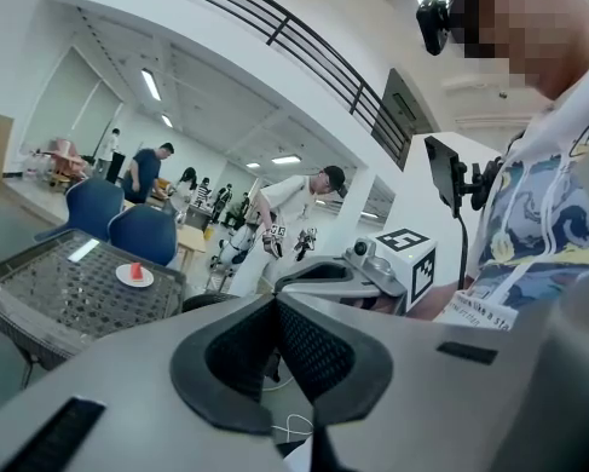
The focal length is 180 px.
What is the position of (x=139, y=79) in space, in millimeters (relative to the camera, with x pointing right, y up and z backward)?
(-3498, 3472, -2331)

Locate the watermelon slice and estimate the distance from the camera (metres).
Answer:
(136,270), 0.580 metres

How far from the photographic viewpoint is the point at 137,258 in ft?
2.352

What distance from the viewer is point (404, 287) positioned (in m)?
0.202

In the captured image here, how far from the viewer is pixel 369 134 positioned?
2.466 metres

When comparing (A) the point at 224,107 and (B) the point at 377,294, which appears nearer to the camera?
(B) the point at 377,294

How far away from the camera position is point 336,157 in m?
3.475

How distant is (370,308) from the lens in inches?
8.14

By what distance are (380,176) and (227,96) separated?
2978 mm

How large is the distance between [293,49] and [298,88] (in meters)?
0.771

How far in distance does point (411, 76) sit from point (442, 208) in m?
2.933

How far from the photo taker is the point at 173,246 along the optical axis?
103.2 cm

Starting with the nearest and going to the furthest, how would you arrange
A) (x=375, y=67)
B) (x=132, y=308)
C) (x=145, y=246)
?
(x=132, y=308) < (x=145, y=246) < (x=375, y=67)

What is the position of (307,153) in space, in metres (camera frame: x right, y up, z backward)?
(0.324, 1.811, -3.775)

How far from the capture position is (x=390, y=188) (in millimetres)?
3117

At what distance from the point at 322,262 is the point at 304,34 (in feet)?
10.359

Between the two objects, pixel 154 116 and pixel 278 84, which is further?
pixel 154 116

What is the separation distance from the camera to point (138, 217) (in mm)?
912
